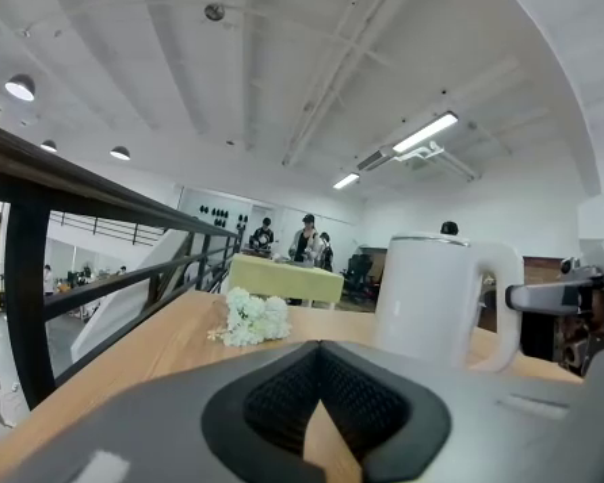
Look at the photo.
(1) Find a kettle and give the pixel.
Solution: 435,299
